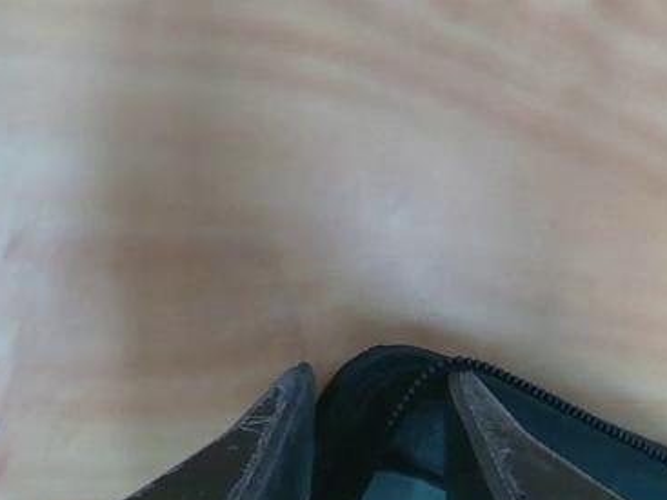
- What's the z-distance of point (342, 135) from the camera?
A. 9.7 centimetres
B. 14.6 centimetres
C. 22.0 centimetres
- B
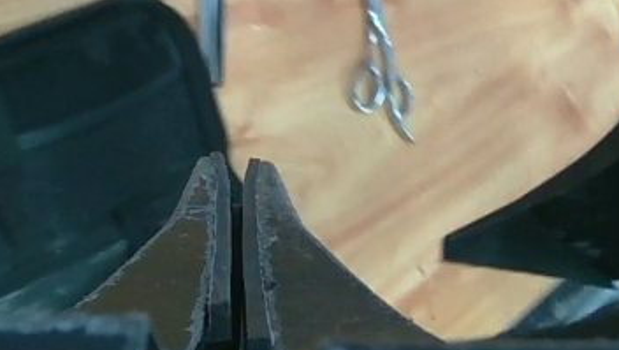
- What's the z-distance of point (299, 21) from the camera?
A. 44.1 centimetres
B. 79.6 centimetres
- A
